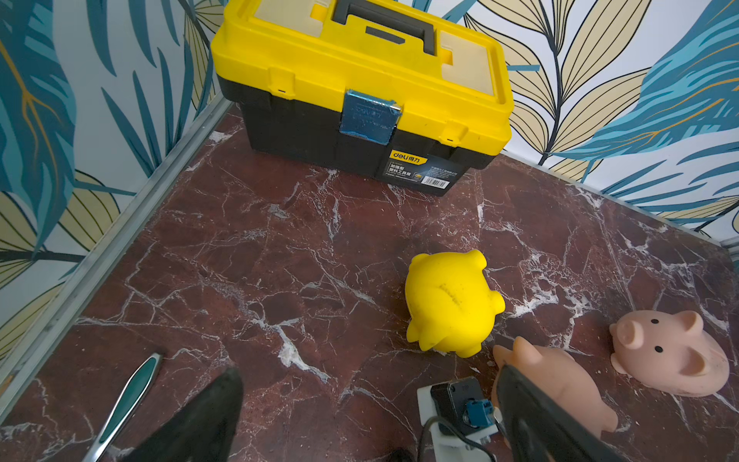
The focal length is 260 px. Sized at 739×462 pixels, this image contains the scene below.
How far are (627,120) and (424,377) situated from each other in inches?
22.42

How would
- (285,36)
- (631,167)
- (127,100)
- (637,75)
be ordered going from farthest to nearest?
(631,167) > (637,75) > (127,100) > (285,36)

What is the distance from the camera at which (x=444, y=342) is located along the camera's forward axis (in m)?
0.286

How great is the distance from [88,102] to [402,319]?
1.451 feet

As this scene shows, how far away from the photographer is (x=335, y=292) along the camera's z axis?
0.352 m

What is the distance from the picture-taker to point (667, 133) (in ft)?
1.579

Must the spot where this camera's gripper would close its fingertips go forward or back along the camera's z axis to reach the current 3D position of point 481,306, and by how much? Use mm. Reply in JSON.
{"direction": "forward", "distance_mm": 193}

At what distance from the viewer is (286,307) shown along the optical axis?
330mm

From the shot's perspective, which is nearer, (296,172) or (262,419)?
(262,419)

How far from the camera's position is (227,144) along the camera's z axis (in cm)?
40.3

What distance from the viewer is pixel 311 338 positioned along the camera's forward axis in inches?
12.70

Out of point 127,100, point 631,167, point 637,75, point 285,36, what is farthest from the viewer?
point 631,167

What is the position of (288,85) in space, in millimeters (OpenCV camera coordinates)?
(-88, -150, 286)

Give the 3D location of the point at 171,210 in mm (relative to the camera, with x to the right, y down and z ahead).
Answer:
(-262, -25, 344)

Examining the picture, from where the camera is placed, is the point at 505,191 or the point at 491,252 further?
the point at 505,191

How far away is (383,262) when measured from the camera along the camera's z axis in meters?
0.386

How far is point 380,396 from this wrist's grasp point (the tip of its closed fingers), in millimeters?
261

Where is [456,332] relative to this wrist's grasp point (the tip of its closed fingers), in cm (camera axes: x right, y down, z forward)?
(9.6, 5.4, 18.6)

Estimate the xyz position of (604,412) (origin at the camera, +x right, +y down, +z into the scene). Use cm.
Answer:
(25.1, 18.1, 27.4)

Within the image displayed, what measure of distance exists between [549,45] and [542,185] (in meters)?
0.239

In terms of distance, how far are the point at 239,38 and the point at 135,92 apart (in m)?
0.190

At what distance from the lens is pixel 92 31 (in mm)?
270

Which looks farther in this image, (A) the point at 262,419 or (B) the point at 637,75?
(B) the point at 637,75

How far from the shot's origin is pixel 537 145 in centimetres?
56.0

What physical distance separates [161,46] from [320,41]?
25.2 cm

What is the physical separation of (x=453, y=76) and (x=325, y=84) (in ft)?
0.505

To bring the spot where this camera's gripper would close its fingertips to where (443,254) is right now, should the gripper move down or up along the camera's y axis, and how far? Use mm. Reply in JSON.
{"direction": "up", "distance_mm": 22}
